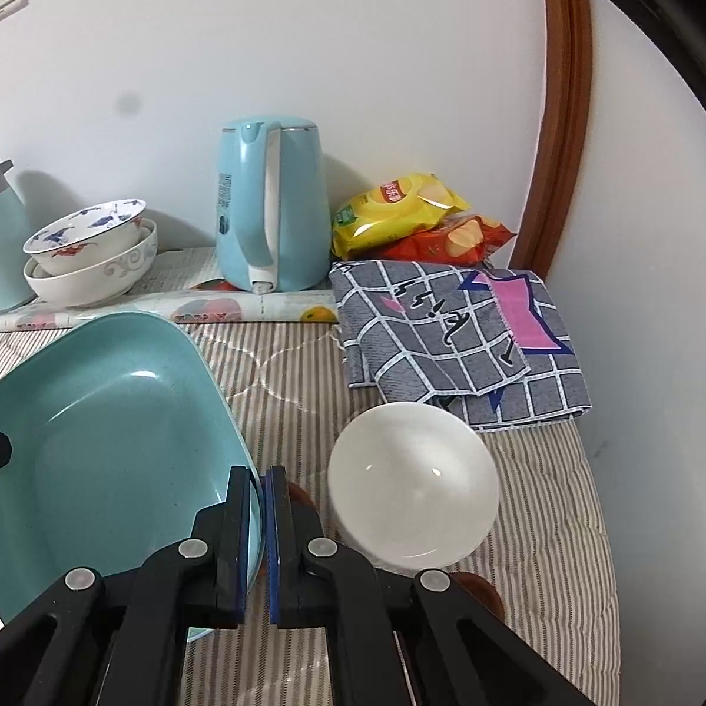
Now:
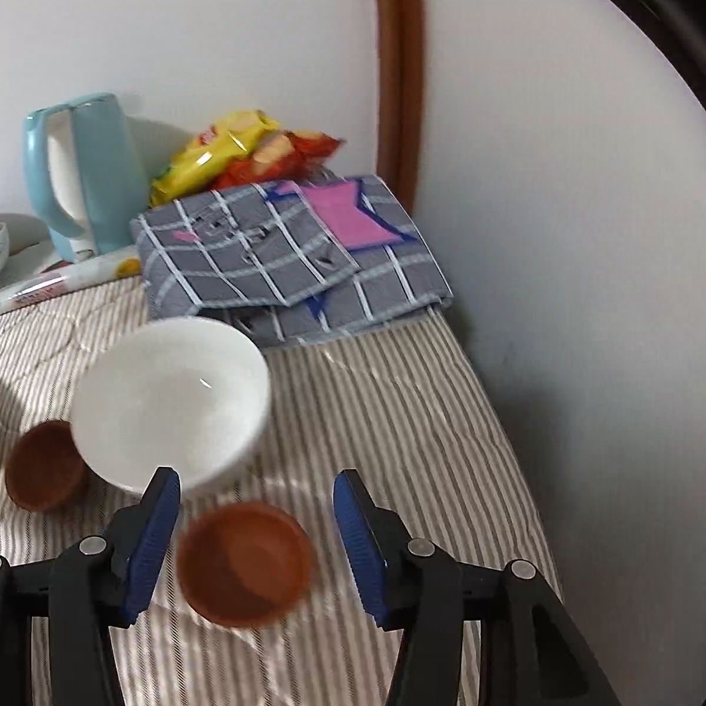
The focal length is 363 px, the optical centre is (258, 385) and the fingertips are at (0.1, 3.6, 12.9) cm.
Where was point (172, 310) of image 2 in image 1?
[398, 387]
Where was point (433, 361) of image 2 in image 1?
[568, 459]
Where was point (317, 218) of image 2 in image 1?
[503, 315]
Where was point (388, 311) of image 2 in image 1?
[546, 414]
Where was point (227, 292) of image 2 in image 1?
[444, 381]
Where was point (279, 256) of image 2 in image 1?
[471, 346]
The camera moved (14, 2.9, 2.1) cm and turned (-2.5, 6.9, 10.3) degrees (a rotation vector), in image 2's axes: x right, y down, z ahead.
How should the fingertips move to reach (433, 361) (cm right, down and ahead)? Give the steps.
Match in image 1: (568, 459)
Lens distortion: too large to triangulate
Depth by eye ≈ 27.7 cm
Right of the camera ≈ 14.5 cm
Down from the camera ≈ -2.0 cm
Offset = (right, down, depth) - fingertips = (14.5, -2.0, 27.7) - (0.1, 3.6, 12.9) = (14.4, -5.6, 14.8) cm
Between the fingers? no
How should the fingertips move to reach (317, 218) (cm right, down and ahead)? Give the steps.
Match in image 1: (503, 315)
Lens distortion: too large to triangulate
Depth by eye ≈ 30.9 cm
Right of the camera ≈ 5.5 cm
Down from the camera ≈ -15.5 cm
Offset = (right, down, depth) - fingertips = (5.5, -15.5, 30.9) - (0.1, 3.6, 12.9) = (5.4, -19.1, 18.0) cm
Between the fingers? no
